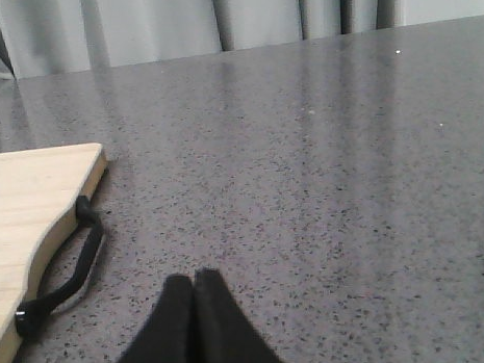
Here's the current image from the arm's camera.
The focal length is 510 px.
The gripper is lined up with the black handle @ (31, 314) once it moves 0.074 m left and 0.071 m down.
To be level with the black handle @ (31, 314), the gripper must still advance 0.096 m.
